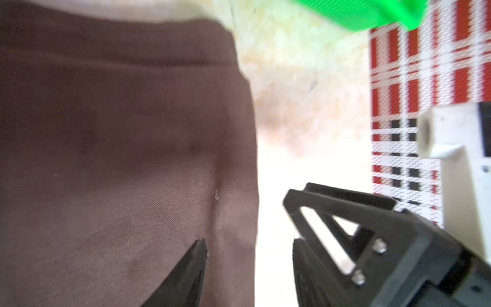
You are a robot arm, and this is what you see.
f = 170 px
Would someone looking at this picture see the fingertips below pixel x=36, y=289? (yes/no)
no
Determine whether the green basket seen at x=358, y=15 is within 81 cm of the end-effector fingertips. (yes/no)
yes
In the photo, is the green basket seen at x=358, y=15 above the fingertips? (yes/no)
yes
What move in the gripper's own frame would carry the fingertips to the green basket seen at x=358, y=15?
right: 17.8 cm, up: 14.6 cm, forward: 27.7 cm
